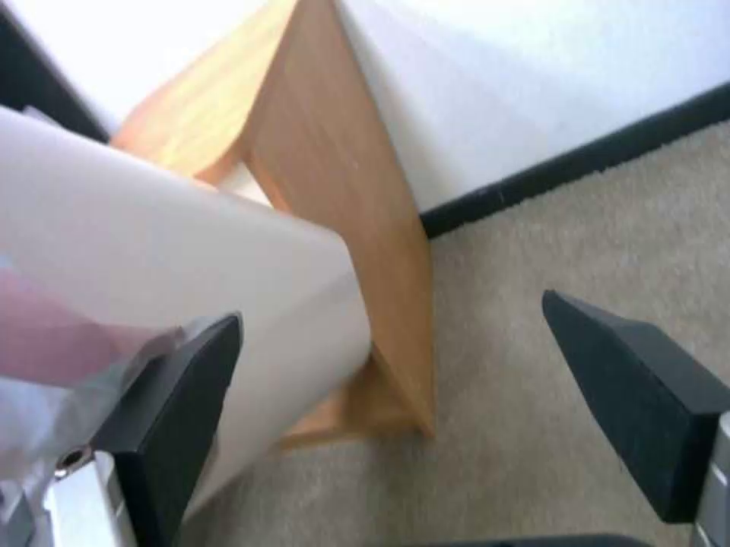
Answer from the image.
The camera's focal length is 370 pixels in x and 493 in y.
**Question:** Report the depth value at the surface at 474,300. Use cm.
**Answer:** Approximately 68.4 cm.

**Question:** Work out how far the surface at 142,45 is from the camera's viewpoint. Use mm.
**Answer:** The surface at 142,45 sits about 606 mm away.

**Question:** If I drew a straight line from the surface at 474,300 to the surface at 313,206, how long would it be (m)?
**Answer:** 0.404 m or so.

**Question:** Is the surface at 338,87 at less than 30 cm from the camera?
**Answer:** no

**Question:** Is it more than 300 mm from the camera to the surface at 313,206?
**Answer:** yes

